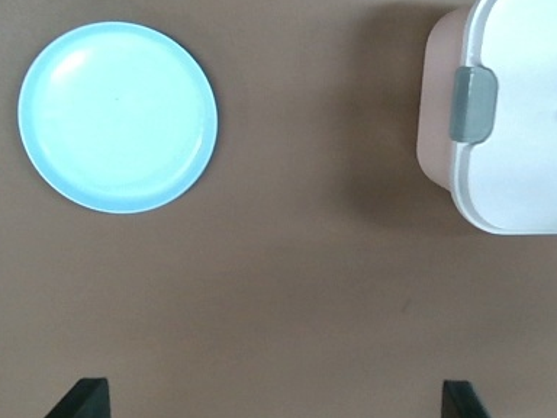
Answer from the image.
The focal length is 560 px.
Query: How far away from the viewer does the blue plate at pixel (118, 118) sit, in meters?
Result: 0.567 m
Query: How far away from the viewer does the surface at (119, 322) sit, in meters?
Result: 0.625 m
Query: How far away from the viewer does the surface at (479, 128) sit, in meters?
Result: 0.478 m
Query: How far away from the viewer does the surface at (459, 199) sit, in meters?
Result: 0.502 m
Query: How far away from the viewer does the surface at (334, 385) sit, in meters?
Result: 0.697 m
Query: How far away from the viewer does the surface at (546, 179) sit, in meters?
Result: 0.507 m
